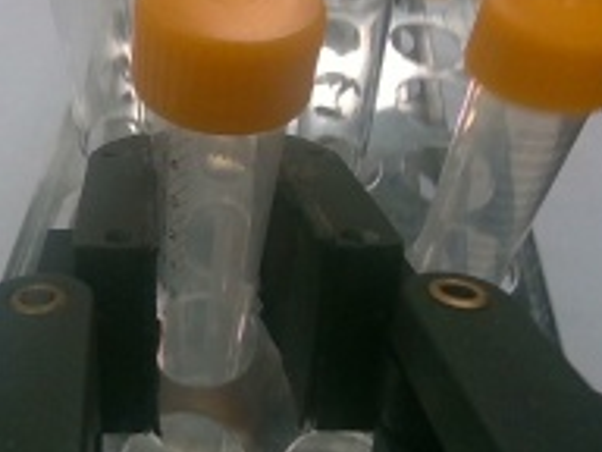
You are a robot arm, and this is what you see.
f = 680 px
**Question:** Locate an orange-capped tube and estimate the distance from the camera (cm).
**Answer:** (x=217, y=186), 8cm

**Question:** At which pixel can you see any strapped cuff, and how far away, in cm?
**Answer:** can't see any strapped cuff

